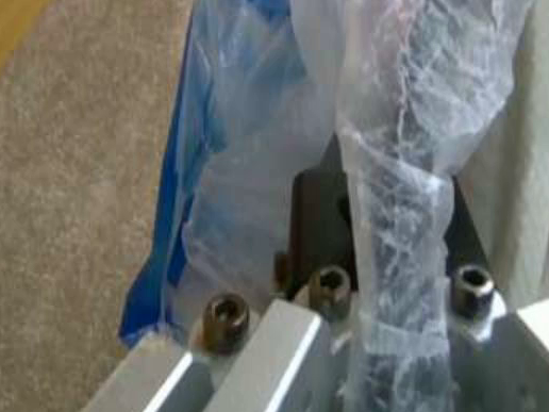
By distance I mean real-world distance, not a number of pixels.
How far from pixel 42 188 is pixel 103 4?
0.171 meters

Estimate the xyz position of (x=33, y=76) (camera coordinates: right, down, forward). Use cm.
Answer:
(-21.2, -8.7, 47.3)

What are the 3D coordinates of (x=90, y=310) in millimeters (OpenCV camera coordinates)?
(-136, 58, 405)

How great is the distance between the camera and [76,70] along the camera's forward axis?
0.490 m

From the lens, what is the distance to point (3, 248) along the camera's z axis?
0.405m

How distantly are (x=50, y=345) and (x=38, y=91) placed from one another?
0.178 meters

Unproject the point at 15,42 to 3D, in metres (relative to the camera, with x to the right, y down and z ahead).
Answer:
(-0.229, -0.110, 0.474)

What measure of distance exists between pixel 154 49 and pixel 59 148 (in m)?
0.129

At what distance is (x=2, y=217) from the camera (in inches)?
16.29

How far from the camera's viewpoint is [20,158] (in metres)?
0.438

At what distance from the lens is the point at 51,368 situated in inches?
14.89

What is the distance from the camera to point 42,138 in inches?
17.77

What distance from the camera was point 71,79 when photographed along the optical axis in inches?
19.06

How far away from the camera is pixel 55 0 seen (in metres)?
0.514

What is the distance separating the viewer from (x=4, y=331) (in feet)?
1.250
